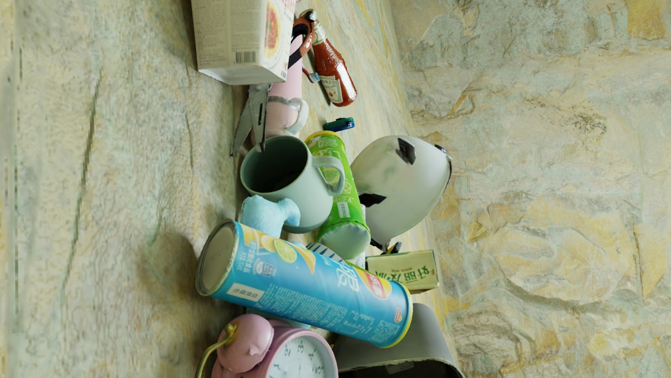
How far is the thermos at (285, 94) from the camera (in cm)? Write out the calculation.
Opposite edges: (299, 35), (295, 137)
True span across the view ≈ 13.2 cm
Span in pixels = sqrt((299 - 295)^2 + (137 - 35)^2) = 102 px
Focal length ≈ 480 px
Depth = focal length * true span / span in pixels = 480 * 13.2 / 102 = 62.1 cm
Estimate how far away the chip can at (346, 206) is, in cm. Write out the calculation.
Opposite edges: (330, 130), (345, 259)
True span across the view ≈ 18.6 cm
Span in pixels = sqrt((345 - 330)^2 + (259 - 130)^2) = 130 px
Depth = focal length * true span / span in pixels = 480 * 18.6 / 130 = 68.7 cm
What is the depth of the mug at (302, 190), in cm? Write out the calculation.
Opposite edges: (243, 159), (331, 208)
True span across the view ≈ 12.1 cm
Span in pixels = sqrt((331 - 243)^2 + (208 - 159)^2) = 101 px
Depth = focal length * true span / span in pixels = 480 * 12.1 / 101 = 57.5 cm
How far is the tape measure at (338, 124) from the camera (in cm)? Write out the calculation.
Opposite edges: (323, 128), (354, 121)
True span across the view ≈ 6.2 cm
Span in pixels = sqrt((354 - 323)^2 + (128 - 121)^2) = 32 px
Depth = focal length * true span / span in pixels = 480 * 6.2 / 32 = 93.0 cm
